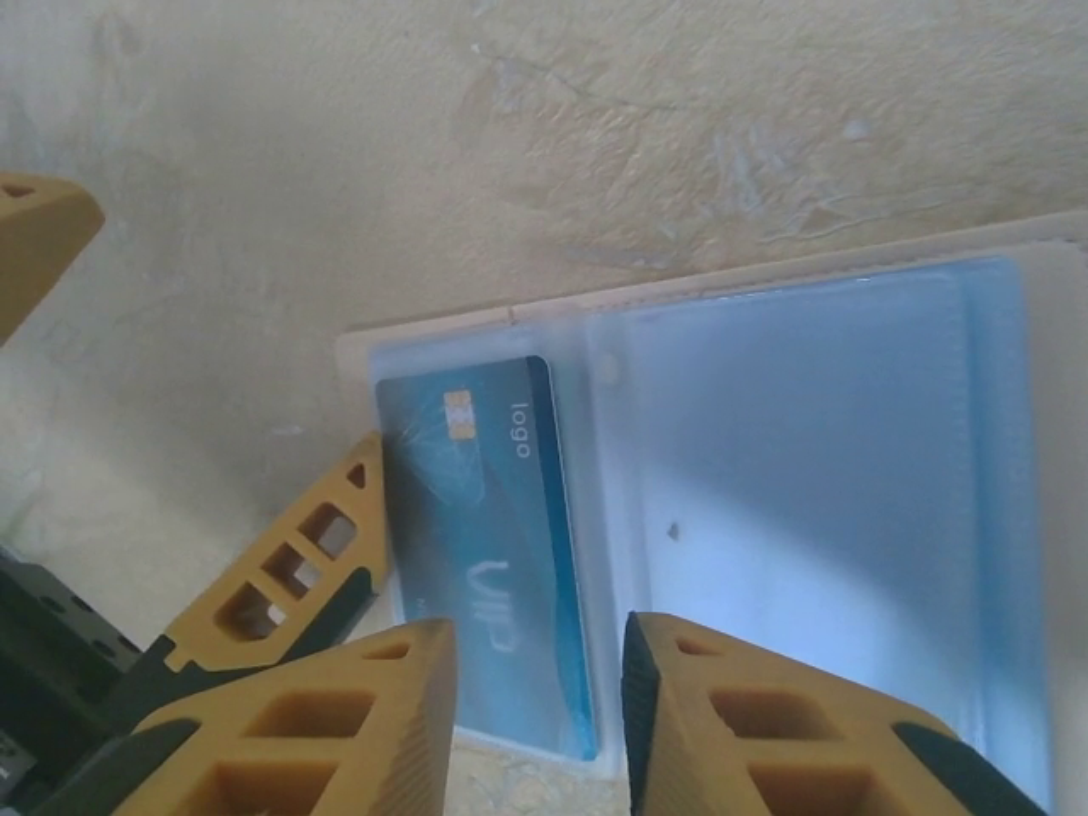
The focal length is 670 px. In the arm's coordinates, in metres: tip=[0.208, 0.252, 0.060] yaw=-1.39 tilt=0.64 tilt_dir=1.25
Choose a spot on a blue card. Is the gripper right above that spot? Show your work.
Blue card: at (473, 468)
Going straight down, the gripper lands at: (675, 541)
Offset right in the picture: about -0.045 m
Offset up in the picture: about 0.009 m
Picture right, in the arm's axes = (cos(yaw), sin(yaw)) = (cos(-1.39), sin(-1.39)) = (0.180, -0.984)
Picture up, in the arm's axes = (-sin(yaw), cos(yaw)) = (0.984, 0.180)
Move = offset right * picture right + offset up * picture up = -0.045 * (0.180, -0.984) + 0.009 * (0.984, 0.180) = (0.001, 0.046) m
Goal = tip + move = (0.208, 0.252) + (0.001, 0.046) = (0.209, 0.298) m
Distance to move = sqrt(0.001^2 + 0.046^2) = 0.046 m
Lined up (within 0.02 m)? 0.046 >= 0.02, so no
